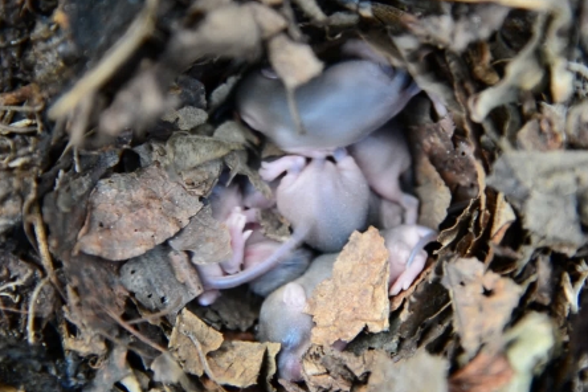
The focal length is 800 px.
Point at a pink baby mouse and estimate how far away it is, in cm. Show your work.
Position in the image: (325, 105)
Opposite edges: (241, 117), (417, 92)
Size in the image = sqrt((417 - 241)**2 + (117 - 92)**2) = 178 px
Actual size ~ 3.7 cm
Distance = focal length * actual size / size in the image = 800 * 3.7 / 178 = 16.6 cm
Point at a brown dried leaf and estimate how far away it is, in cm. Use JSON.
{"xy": [578, 191], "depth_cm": 13.3}
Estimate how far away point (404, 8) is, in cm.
14.4
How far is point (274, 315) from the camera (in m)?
0.171
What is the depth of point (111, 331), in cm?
15.2
